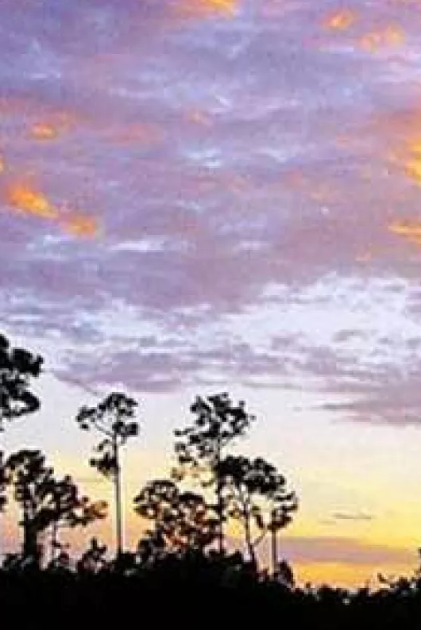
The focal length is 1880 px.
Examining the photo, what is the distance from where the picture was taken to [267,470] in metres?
75.4

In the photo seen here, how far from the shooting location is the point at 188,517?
76129 millimetres

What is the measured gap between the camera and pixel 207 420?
242ft

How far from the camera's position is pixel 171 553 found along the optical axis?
66138mm

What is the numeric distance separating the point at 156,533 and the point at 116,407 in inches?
343

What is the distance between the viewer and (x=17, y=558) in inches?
2773

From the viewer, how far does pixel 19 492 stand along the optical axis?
243ft

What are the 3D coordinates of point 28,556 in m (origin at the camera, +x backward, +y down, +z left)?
(-72.37, 9.30, 6.97)

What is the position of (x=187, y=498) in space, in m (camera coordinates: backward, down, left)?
(-75.82, 7.43, 0.94)

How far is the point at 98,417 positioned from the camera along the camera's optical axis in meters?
70.3

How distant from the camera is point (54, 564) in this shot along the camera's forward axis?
224ft

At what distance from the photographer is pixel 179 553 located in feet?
212

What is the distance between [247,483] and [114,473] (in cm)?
637

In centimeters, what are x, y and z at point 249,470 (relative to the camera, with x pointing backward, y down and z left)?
(-7501, 621, -157)
